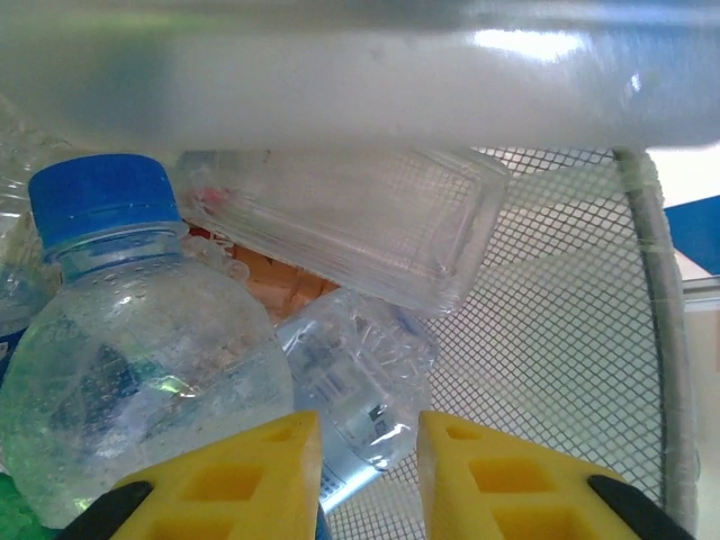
[request] Compute the depth of pixel column 243, row 444 in camera coordinates. Reply in plain English.
[reply] Pixel column 243, row 444 sits about 7.5 centimeters away.
[request] Any idea how far pixel column 293, row 467 is from pixel column 45, row 227? Reply in plain English.
[reply] Estimated: 9.5 centimeters.
[request] Which one is less deep in the scene, pixel column 566, row 315 or pixel column 531, row 451? Reply in plain English.
[reply] It's pixel column 531, row 451.
[request] Where along the depth axis is pixel column 602, row 342, counting from the camera? Reply in plain English.
[reply] I'd estimate 14.5 centimeters.
[request] depth of pixel column 293, row 467
Reply in plain English.
[reply] The camera is 6.8 centimeters from pixel column 293, row 467.
[request] camera distance: pixel column 451, row 34 less than pixel column 45, row 227?
[reply] no
[request] Between pixel column 566, row 315 and pixel column 531, row 451, what's the distance? Reply in plain English.
[reply] 9.4 centimeters
